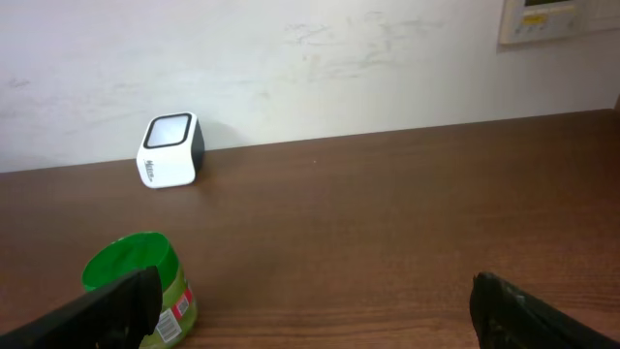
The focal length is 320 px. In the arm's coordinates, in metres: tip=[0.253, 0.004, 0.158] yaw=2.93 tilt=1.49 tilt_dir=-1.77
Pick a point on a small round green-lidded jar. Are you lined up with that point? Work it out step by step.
Small round green-lidded jar: pixel (142, 250)
Where the gripper would land if lowered vertically: below the picture
Offset right in the picture ≈ -0.149 m
Offset up in the picture ≈ 0.127 m
Picture right, in the arm's axes = (cos(yaw), sin(yaw)) = (cos(2.93), sin(2.93)) = (-0.978, 0.210)
Picture up, in the arm's axes = (-sin(yaw), cos(yaw)) = (-0.210, -0.978)
Move = offset right × picture right + offset up × picture up = -0.149 × (-0.978, 0.210) + 0.127 × (-0.210, -0.978) = (0.119, -0.155) m
Target = tip + move = (0.253, 0.004) + (0.119, -0.155) = (0.372, -0.151) m
Distance to move = √(0.119² + (-0.155)²) = 0.195 m
Lined up (within 0.02 m)? 0.195 ≥ 0.02, so no
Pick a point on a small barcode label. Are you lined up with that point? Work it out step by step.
Small barcode label: pixel (169, 329)
Where the gripper would land if lowered vertically: below the picture
Offset right in the picture ≈ -0.133 m
Offset up in the picture ≈ 0.093 m
Picture right, in the arm's axes = (cos(yaw), sin(yaw)) = (cos(2.93), sin(2.93)) = (-0.978, 0.210)
Picture up, in the arm's axes = (-sin(yaw), cos(yaw)) = (-0.210, -0.978)
Move = offset right × picture right + offset up × picture up = -0.133 × (-0.978, 0.210) + 0.093 × (-0.210, -0.978) = (0.111, -0.119) m
Target = tip + move = (0.253, 0.004) + (0.111, -0.119) = (0.364, -0.115) m
Distance to move = √(0.111² + (-0.119)²) = 0.163 m
Lined up (within 0.02 m)? 0.163 ≥ 0.02, so no
